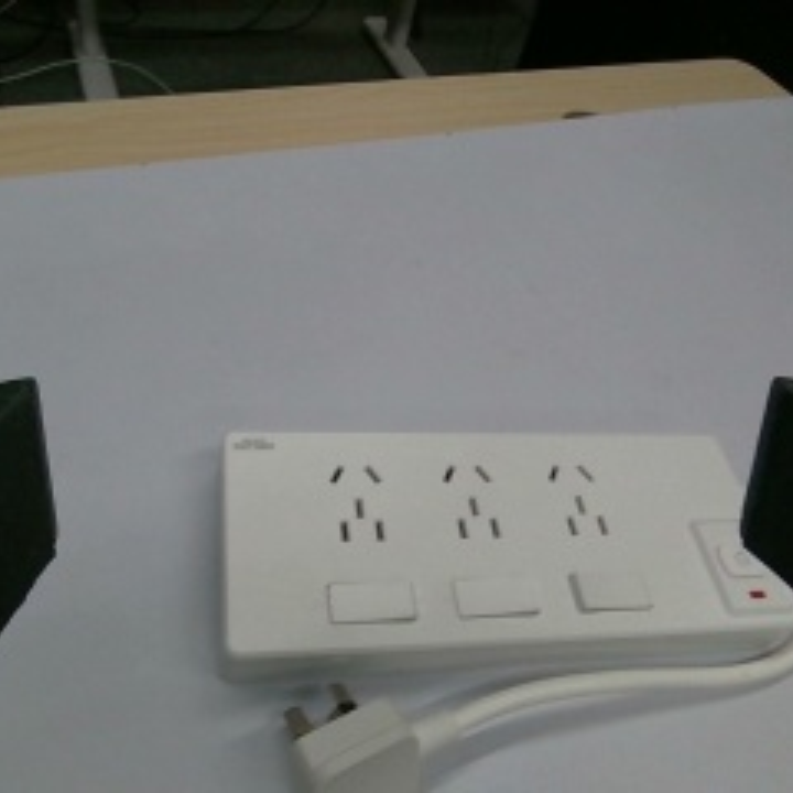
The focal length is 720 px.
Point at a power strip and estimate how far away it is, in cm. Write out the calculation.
Position in the image: (493, 553)
Edge pixels: (512, 434), (512, 662)
Apparent size = 662 - 434 = 228 px
Actual size: about 8.9 cm
Depth = focal length * actual size / apparent size = 720 * 8.9 / 228 = 28.1 cm
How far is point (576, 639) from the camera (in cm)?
24.7
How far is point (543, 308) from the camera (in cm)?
38.2
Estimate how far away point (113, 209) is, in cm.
36.9
